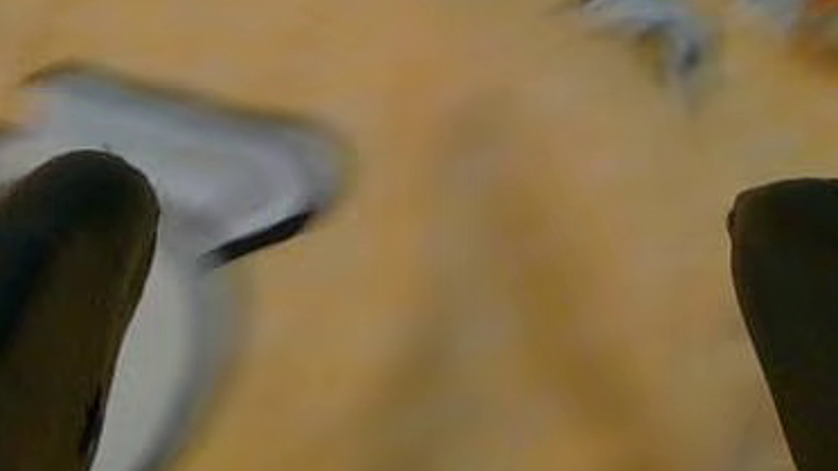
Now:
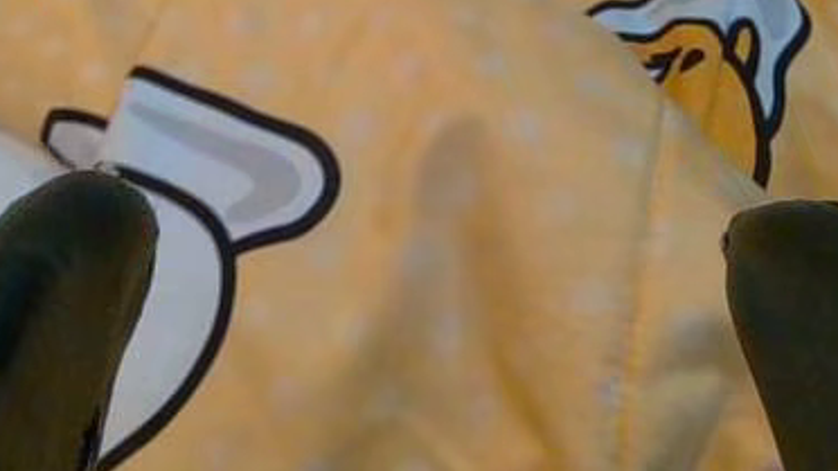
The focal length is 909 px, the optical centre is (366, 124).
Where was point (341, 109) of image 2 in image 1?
[321, 94]
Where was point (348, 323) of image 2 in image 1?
[374, 328]
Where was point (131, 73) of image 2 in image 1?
[29, 79]
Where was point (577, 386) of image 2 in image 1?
[656, 361]
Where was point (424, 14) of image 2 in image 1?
out of view
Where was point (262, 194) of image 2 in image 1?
[239, 195]
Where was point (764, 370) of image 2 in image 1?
on the gripper
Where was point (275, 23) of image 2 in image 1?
[218, 12]
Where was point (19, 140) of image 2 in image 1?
out of view
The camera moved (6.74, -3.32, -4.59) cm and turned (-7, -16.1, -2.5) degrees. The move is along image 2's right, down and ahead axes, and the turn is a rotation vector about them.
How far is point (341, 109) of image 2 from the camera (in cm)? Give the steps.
Match in image 1: (321, 94)
Lens distortion: small
Without the rotation = (321, 94) rotated by (7, 16.1, 2.5) degrees = (586, -17)
Shift in x = 586 - 341 = 245 px
Pixels from centre = 586 - 366 = 220 px
Depth = (focal length * move right - pixels from centre * move ahead) / shift = (909 * 6.74 - 220 * (-4.59)) / 245 = (6126.66 - (-1009.8)) / 245 = 7136.46 / 245 = 29.1 cm
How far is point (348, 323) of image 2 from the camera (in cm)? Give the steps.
Match in image 1: (374, 328)
Lens distortion: small
Without the rotation = (374, 328) rotated by (7, 16.1, 2.5) degrees = (628, 225)
Shift in x = 628 - 348 = 280 px
Pixels from centre = 628 - 366 = 262 px
Depth = (focal length * move right - pixels from centre * move ahead) / shift = (909 * 6.74 - 262 * (-4.59)) / 280 = (6126.66 - (-1202.58)) / 280 = 7329.24 / 280 = 26.2 cm
